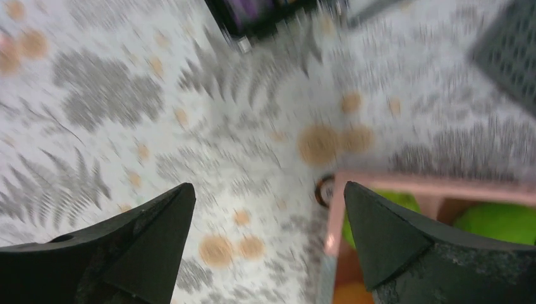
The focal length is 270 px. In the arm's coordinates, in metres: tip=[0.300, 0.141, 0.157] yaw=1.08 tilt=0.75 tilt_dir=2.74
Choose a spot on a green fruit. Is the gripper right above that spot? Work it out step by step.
Green fruit: at (503, 221)
Going straight down, the gripper lands at: (282, 153)
Gap right in the image ≈ 0.184 m
Gap up in the image ≈ -0.048 m
Image right, in the arm's axes = (cos(yaw), sin(yaw)) = (cos(1.08), sin(1.08)) = (0.471, 0.882)
Image up, in the arm's axes = (-sin(yaw), cos(yaw)) = (-0.882, 0.471)
Move = gap right · image right + gap up · image up = 0.184 · (0.471, 0.882) + (-0.048) · (-0.882, 0.471) = (0.129, 0.140) m
New position = tip + move = (0.300, 0.141) + (0.129, 0.140) = (0.429, 0.281) m
Length of the move = √(0.129² + 0.140²) = 0.190 m
Lined up (within 0.02 m)? 0.190 ≥ 0.02, so no
